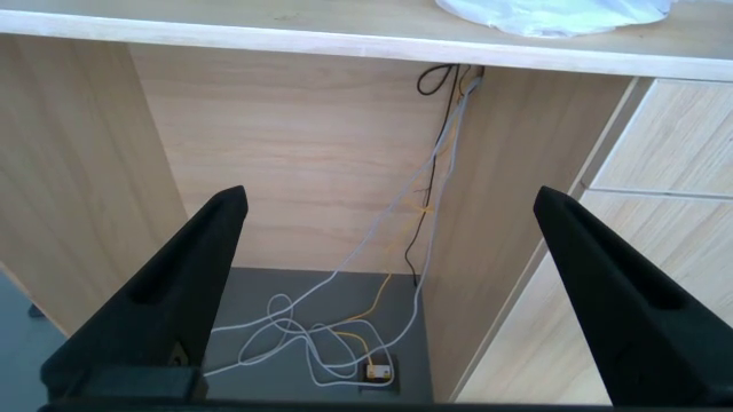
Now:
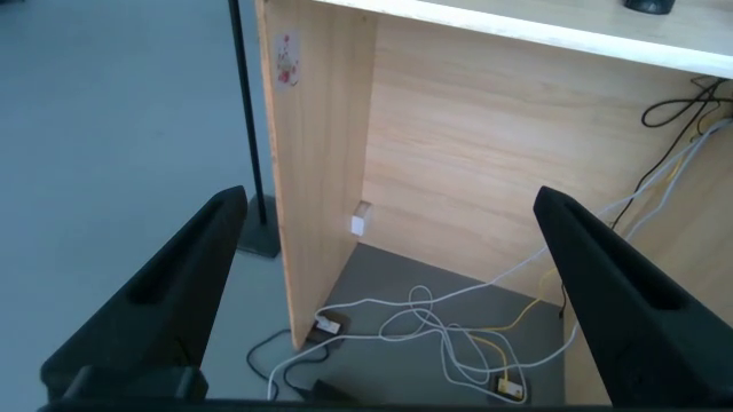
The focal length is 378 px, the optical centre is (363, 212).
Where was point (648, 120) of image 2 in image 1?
[423, 89]
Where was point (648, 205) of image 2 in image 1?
[449, 167]
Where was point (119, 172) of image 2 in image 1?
out of view
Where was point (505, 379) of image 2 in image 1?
[371, 364]
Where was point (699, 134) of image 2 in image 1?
[461, 95]
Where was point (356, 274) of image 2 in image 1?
hidden
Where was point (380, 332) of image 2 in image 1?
[240, 358]
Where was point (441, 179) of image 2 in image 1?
[261, 183]
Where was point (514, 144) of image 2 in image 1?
[315, 134]
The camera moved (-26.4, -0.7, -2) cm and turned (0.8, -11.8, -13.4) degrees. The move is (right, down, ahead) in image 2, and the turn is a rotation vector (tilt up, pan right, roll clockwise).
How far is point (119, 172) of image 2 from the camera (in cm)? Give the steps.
In image 1: out of view, so can't triangulate
Depth by eye ≈ 167.6 cm
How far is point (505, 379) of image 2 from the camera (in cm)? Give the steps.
In image 1: (371, 364)
Lens distortion: small
With the camera's turn undone = (371, 364) rotated by (-0.8, 11.8, 13.4) degrees = (412, 379)
Disparity in x = 412 − 505 = -93 px
Pixels from centre = 412 − 363 = 49 px
Depth = (focal length × move right − pixels from centre × move ahead) ÷ disparity = (378 × (-26.4) − 49 × (-2)) ÷ (-93) = (-9979.2 − (-98)) ÷ (-93) = -9881.2 ÷ (-93) = 106.2 cm
